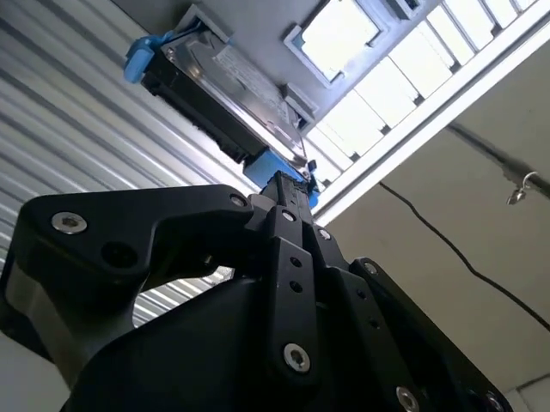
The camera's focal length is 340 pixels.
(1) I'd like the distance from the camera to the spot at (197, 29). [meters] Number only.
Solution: 0.229
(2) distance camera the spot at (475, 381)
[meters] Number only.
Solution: 0.082
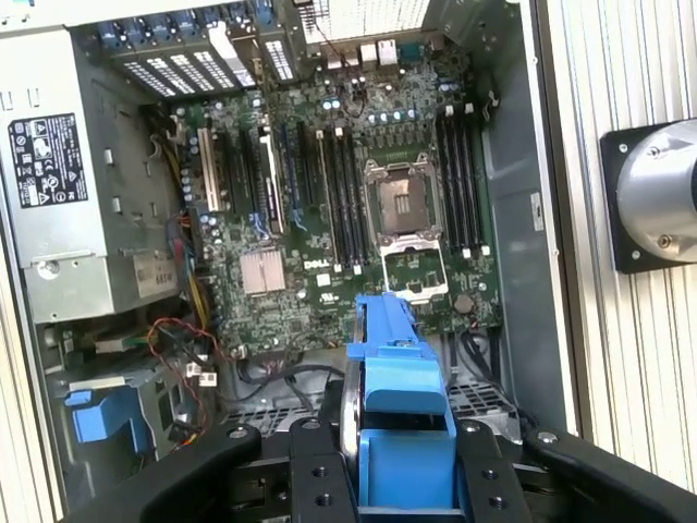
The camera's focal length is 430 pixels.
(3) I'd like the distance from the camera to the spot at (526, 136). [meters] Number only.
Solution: 0.351
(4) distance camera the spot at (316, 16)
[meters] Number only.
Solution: 0.353
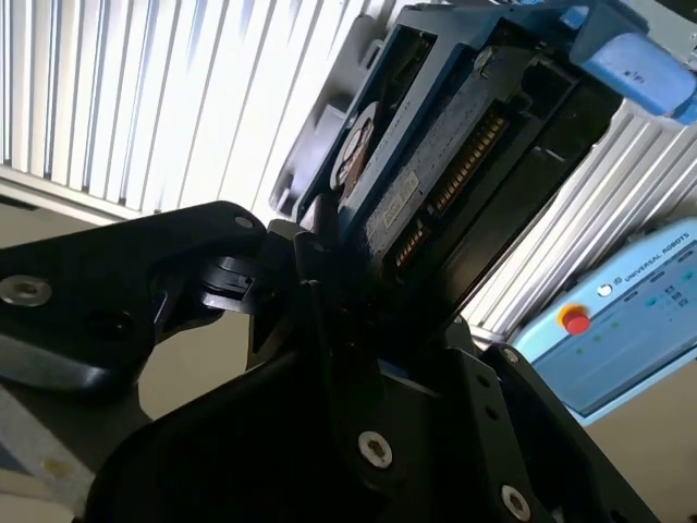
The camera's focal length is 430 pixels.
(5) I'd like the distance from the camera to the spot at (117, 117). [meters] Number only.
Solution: 0.443
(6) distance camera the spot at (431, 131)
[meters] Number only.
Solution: 0.115
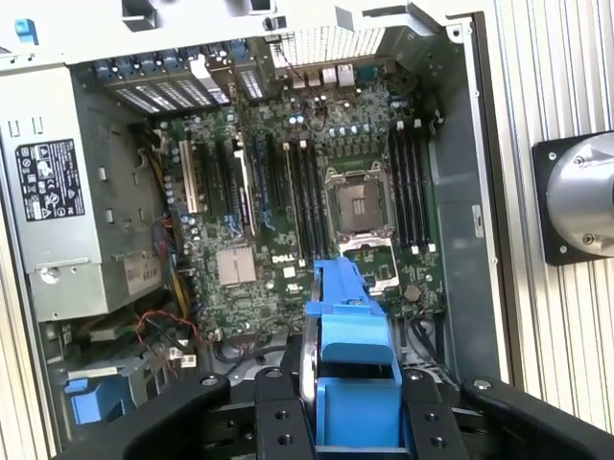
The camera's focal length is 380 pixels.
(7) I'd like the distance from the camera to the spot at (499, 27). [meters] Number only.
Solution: 0.467
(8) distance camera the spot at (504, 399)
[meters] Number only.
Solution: 0.103
